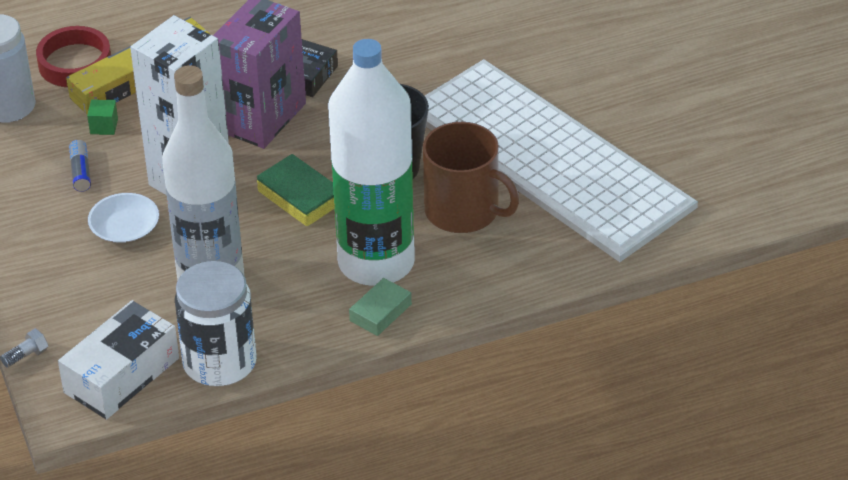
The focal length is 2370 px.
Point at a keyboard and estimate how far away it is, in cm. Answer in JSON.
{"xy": [562, 162], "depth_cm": 279.8}
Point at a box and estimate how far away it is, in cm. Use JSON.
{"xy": [118, 359], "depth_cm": 253.4}
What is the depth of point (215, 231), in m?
2.595
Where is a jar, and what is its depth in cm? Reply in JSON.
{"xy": [215, 323], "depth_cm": 250.1}
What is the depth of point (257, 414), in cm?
365.8
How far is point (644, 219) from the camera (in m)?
2.726
